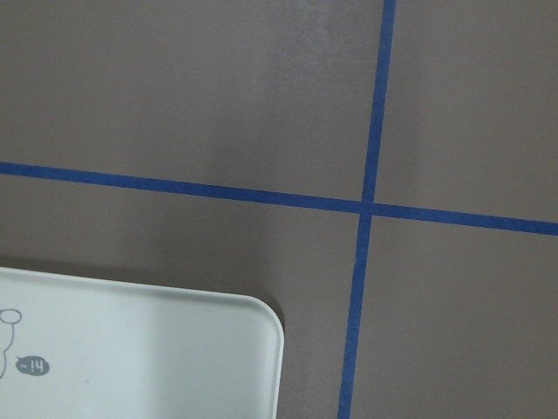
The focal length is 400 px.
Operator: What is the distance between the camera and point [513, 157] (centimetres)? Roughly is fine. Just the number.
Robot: 33
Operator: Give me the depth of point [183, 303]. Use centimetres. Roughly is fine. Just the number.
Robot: 33
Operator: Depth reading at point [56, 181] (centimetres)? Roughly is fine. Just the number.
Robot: 34
